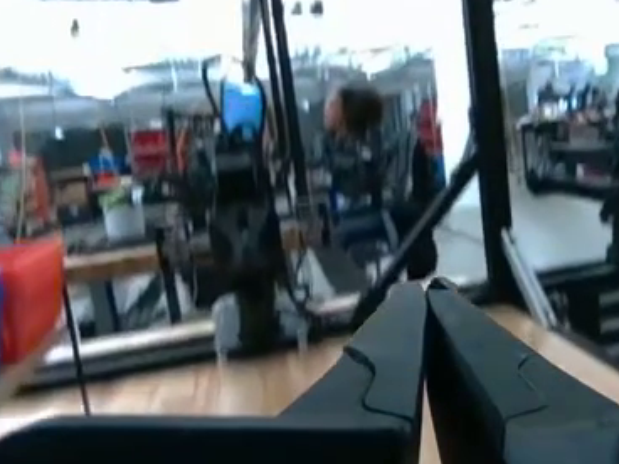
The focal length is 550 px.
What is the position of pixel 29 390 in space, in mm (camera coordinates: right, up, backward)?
(-351, -201, -744)

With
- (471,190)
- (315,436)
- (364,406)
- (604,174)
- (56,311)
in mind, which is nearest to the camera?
(315,436)

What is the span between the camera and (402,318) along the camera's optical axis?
84 mm

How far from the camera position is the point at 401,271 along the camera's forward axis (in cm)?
76.2

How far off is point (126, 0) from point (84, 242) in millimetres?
3435

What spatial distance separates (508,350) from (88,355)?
0.823m

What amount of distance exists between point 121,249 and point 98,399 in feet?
4.069

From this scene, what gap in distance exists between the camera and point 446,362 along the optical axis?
7.9 centimetres

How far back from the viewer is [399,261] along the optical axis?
757 mm

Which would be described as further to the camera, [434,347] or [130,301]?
[130,301]

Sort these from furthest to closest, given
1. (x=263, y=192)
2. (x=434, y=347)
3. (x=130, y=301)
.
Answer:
(x=130, y=301), (x=263, y=192), (x=434, y=347)

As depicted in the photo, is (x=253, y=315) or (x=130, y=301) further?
(x=130, y=301)

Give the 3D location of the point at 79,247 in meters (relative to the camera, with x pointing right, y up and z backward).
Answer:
(-0.775, -0.052, -1.973)

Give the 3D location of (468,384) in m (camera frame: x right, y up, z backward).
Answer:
(0.021, -0.020, -0.069)

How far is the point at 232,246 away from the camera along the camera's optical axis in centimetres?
71.5

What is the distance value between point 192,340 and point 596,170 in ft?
2.241

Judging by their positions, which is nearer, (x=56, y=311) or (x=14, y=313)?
(x=14, y=313)

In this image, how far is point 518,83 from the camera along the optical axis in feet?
14.920

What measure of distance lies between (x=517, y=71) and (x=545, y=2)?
616mm

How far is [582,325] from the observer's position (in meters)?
0.790

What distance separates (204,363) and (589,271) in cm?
58.5

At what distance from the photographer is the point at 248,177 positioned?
0.688 m

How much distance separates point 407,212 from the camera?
102.51 inches
